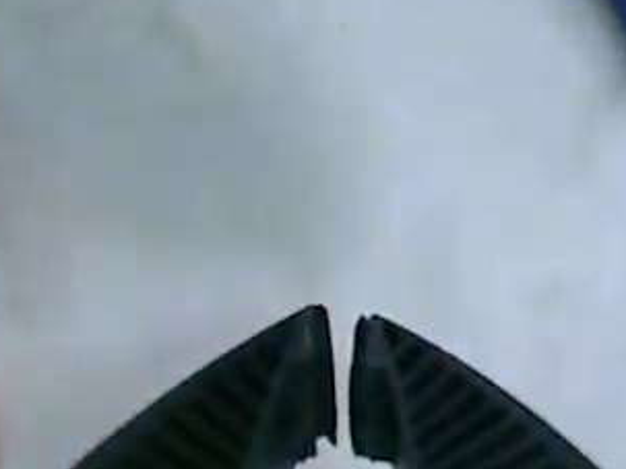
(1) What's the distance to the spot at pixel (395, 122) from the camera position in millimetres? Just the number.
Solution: 127
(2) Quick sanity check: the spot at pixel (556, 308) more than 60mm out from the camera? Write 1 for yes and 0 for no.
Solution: 1
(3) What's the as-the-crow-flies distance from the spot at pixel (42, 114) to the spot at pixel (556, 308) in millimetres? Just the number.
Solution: 78
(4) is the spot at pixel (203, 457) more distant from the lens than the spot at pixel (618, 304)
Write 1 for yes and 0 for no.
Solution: 0
